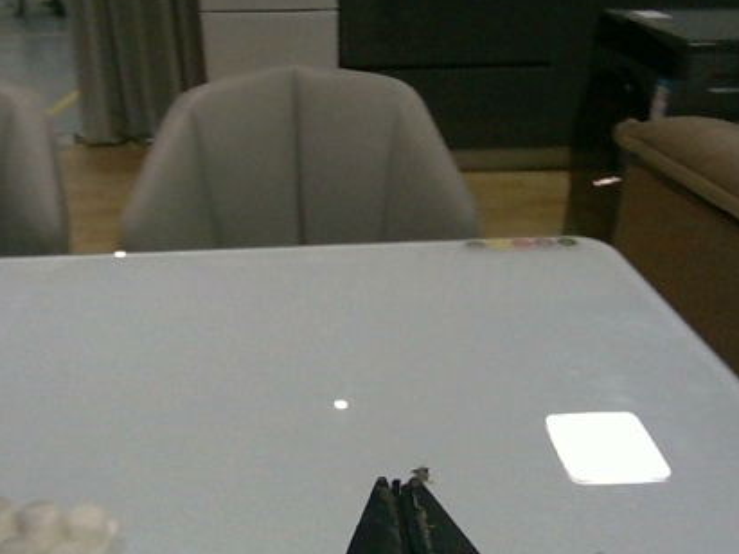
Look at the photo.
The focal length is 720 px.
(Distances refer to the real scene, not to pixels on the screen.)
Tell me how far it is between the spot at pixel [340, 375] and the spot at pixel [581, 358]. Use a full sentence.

The actual distance between the spot at pixel [340, 375] and the spot at pixel [581, 358] is close to 22.5 cm.

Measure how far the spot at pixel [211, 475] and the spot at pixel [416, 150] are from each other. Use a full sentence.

Measured point to point, the spot at pixel [211, 475] and the spot at pixel [416, 150] are 60.5 cm apart.

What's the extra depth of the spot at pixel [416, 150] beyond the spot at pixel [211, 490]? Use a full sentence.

From the viewpoint, the spot at pixel [416, 150] is farther than the spot at pixel [211, 490] by approximately 49.6 cm.

